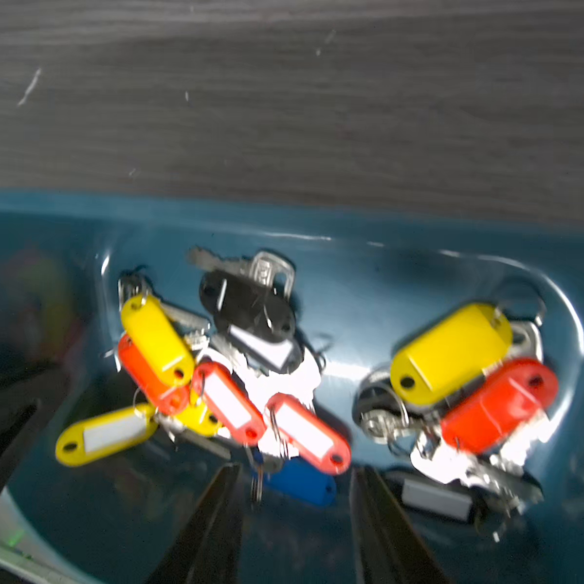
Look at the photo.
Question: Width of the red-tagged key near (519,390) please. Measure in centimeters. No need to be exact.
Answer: roughly 2 cm

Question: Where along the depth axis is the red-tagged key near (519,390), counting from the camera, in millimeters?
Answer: roughly 124 mm

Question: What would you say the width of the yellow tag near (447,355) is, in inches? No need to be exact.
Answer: roughly 1 in

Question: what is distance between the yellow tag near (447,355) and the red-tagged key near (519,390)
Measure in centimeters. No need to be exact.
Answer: roughly 3 cm

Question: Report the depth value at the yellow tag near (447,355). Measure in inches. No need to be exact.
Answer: roughly 5 in

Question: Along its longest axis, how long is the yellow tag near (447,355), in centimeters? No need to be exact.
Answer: roughly 5 cm

